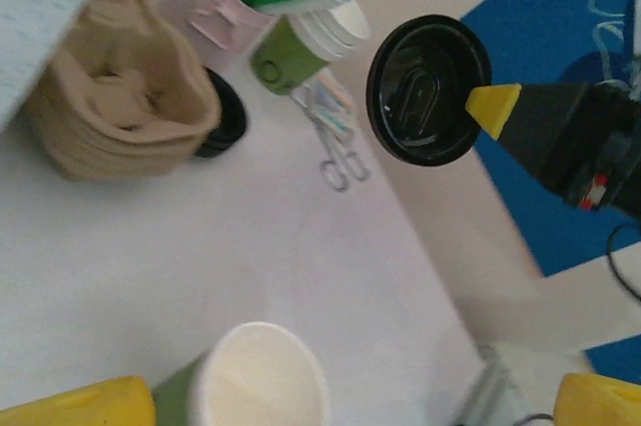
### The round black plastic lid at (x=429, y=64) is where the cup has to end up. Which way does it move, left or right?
right

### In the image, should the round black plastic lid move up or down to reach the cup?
down

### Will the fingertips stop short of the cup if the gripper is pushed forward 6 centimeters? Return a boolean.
true

